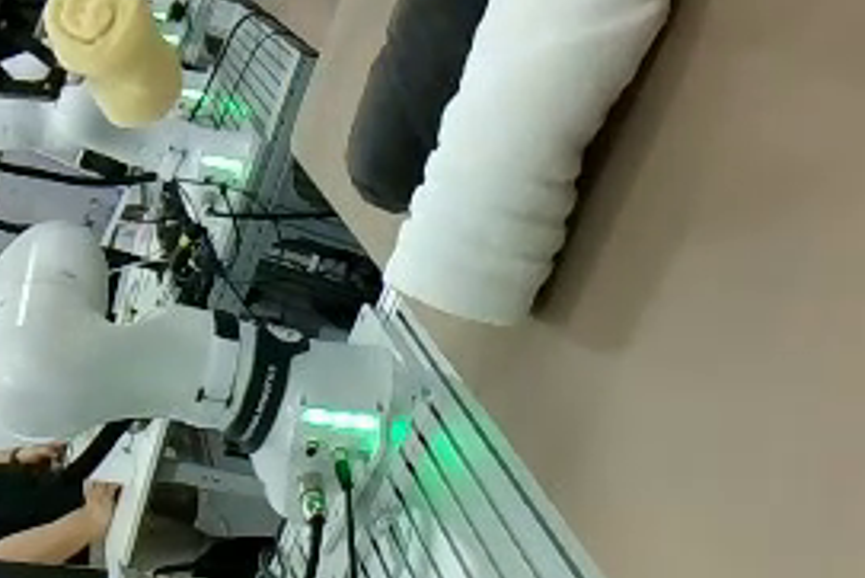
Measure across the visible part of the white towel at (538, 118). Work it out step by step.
Actual size: about 7.0 cm
Endpoints: (460, 86), (590, 140)
Size in pixels = sqrt((590 - 460)^2 + (140 - 86)^2) = 141 px
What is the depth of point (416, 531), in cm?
103.2
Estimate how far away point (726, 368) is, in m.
0.450
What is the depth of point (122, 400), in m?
1.077
